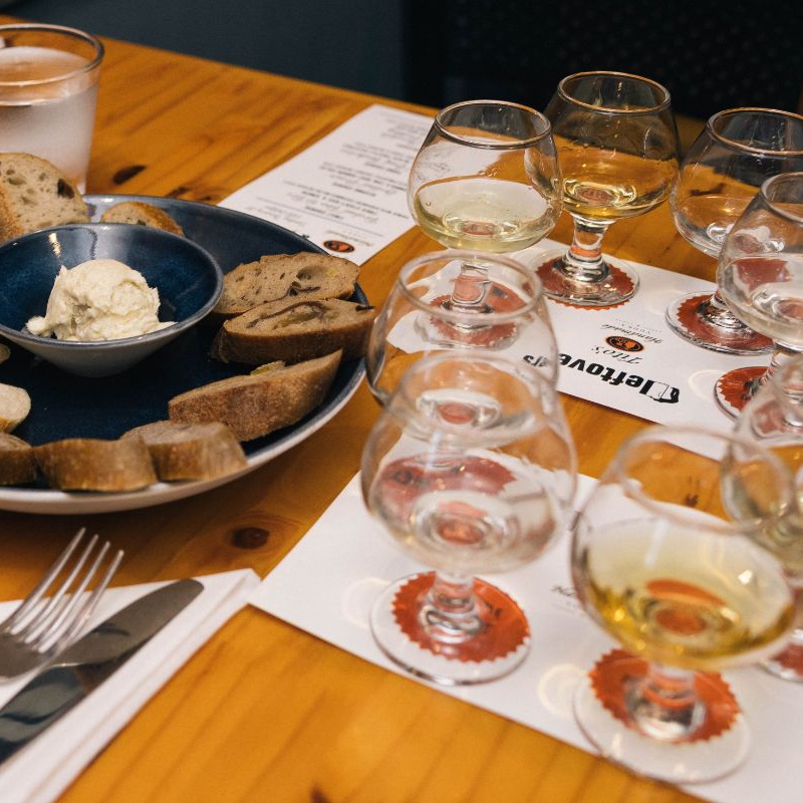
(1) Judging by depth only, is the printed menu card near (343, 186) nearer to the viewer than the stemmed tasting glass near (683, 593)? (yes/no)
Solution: no
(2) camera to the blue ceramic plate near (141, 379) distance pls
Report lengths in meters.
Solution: ~0.74 m
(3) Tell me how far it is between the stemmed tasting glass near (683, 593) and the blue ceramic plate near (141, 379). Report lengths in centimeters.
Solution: ~30 cm
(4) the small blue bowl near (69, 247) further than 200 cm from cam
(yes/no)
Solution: no
